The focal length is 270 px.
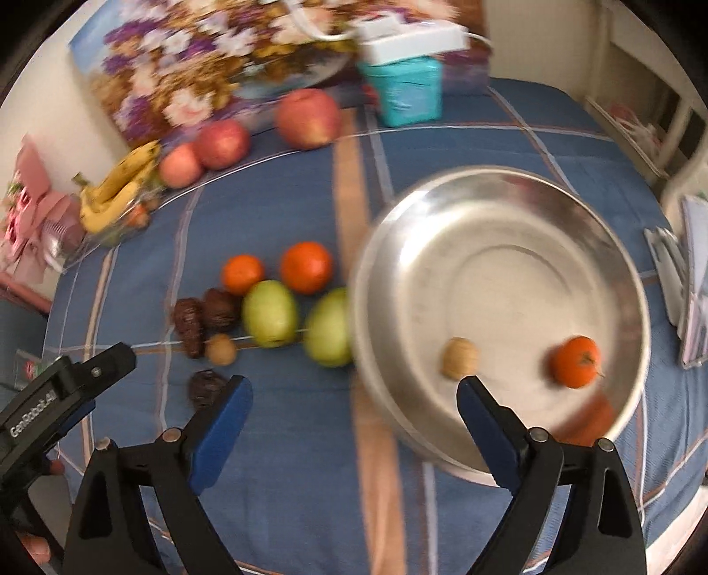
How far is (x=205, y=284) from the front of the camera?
0.238m

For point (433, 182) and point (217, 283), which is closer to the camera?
point (433, 182)

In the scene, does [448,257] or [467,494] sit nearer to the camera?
[467,494]

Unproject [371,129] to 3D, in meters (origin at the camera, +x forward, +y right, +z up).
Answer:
(0.272, 0.022, 0.206)

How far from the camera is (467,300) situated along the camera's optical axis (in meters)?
0.182

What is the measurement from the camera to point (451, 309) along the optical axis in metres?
0.182

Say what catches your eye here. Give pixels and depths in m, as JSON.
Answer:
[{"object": "metal bowl", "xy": [499, 212], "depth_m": 0.196}]

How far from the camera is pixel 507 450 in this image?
0.206 feet

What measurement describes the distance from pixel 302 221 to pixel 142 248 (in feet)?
0.858

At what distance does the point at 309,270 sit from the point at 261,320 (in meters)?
0.048

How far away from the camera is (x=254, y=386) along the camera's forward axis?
0.192 m

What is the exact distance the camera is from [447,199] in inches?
7.63

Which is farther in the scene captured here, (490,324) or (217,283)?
(217,283)

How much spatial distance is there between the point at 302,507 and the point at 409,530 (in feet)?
0.253

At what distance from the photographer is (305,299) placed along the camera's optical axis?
8.20 inches

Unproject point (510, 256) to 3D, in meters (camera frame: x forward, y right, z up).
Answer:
(0.186, 0.124, 0.037)

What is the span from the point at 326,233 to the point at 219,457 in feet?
0.619

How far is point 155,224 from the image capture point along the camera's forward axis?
30.6cm
